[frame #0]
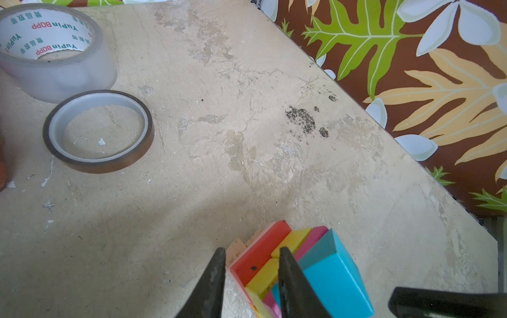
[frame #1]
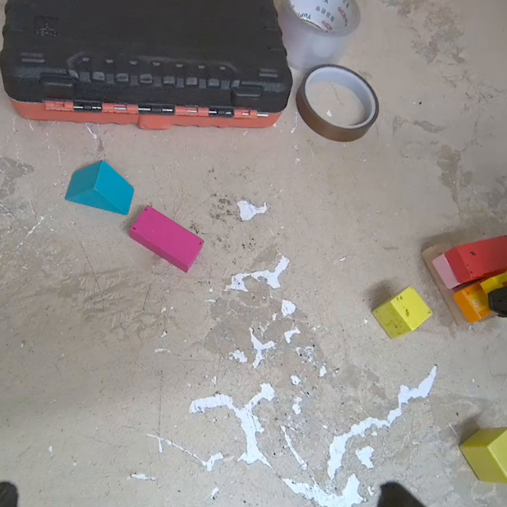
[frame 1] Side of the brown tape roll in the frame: right.
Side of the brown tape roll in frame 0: left.
